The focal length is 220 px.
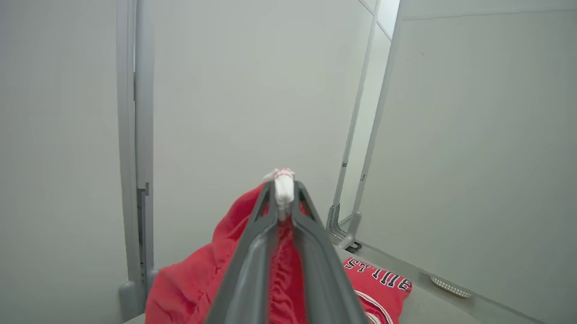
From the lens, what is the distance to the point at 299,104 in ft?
2.66

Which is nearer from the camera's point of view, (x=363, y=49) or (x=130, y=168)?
(x=130, y=168)

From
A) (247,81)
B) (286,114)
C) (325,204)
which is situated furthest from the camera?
(325,204)

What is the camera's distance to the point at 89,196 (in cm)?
44.0

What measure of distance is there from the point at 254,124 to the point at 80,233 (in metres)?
0.48

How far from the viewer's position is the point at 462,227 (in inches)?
33.92

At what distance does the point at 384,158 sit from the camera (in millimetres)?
1067

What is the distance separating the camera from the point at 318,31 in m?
0.76

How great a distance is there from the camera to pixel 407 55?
95.8cm

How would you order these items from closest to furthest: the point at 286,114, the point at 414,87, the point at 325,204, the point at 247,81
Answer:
the point at 247,81 → the point at 286,114 → the point at 414,87 → the point at 325,204

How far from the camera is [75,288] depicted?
0.46 meters

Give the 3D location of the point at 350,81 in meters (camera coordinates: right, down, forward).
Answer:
(0.291, -0.340, 1.009)

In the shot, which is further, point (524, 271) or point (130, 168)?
point (524, 271)

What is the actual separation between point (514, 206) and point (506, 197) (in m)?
0.04

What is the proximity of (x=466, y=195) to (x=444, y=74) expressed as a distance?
0.50 meters

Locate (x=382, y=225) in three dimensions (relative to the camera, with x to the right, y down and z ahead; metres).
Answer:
(0.467, 0.338, 1.090)

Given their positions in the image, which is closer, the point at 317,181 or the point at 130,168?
the point at 130,168

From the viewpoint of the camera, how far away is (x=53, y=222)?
405mm

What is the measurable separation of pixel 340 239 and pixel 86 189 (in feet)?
3.71

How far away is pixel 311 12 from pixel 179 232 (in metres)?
0.78

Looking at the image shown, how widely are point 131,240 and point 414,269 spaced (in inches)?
44.35

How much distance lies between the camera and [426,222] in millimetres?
968

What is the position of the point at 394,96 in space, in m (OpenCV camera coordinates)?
(0.490, -0.272, 1.010)
